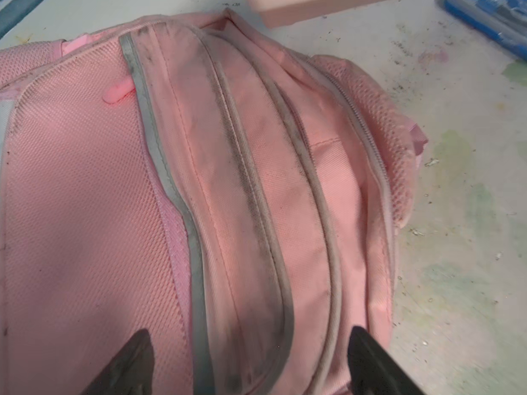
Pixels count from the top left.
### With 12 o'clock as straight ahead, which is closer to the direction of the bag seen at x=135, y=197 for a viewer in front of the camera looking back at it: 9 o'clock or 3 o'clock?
3 o'clock

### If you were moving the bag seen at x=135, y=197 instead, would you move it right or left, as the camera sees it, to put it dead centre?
right

